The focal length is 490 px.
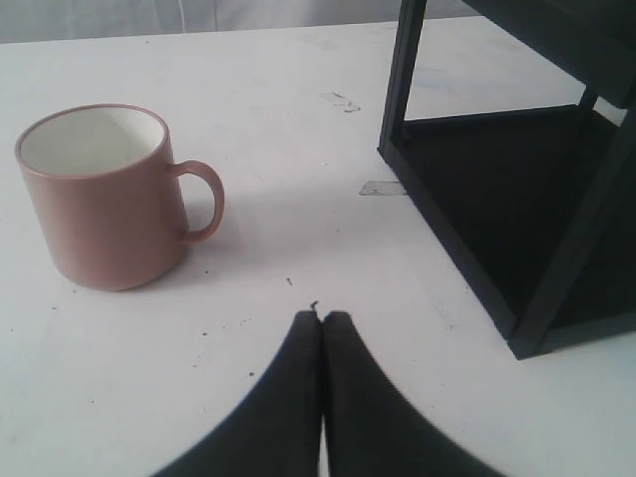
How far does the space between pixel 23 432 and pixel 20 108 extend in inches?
13.99

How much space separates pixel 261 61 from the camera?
0.605 metres

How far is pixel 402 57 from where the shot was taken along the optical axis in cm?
38.3

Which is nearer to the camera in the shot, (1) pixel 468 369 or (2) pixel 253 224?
(1) pixel 468 369

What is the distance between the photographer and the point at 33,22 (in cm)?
69.0

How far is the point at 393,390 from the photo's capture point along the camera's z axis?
0.084 meters

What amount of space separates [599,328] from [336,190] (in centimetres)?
20.7

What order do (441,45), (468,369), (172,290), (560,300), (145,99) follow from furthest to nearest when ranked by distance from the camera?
(441,45) > (145,99) > (172,290) > (468,369) > (560,300)

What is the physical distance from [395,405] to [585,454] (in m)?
0.227

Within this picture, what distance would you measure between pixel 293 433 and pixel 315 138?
417mm

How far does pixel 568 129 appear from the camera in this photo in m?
0.476

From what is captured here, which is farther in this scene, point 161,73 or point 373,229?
point 161,73

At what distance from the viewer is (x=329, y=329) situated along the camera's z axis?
10.5 centimetres

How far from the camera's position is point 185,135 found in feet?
1.507

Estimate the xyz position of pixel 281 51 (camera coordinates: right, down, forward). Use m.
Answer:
(-0.047, -0.244, 0.634)

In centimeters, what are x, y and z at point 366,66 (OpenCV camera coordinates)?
(6.0, -21.6, 61.3)

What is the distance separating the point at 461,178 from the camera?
40.4 centimetres

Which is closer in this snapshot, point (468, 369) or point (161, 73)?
point (468, 369)

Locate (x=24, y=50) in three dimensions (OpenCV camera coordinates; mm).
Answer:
(-356, -228, 592)

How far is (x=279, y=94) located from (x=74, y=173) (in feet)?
0.906

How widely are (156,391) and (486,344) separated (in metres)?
0.189

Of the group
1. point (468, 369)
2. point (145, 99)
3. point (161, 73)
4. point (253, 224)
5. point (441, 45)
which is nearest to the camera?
point (468, 369)

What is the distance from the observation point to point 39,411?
25.3cm
